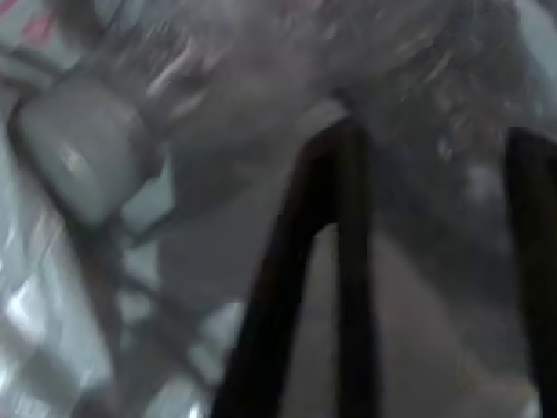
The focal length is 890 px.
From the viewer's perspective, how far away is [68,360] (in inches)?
7.43

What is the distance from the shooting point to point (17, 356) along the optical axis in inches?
7.33

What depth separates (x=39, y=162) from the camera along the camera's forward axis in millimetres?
197

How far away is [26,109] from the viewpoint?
199mm
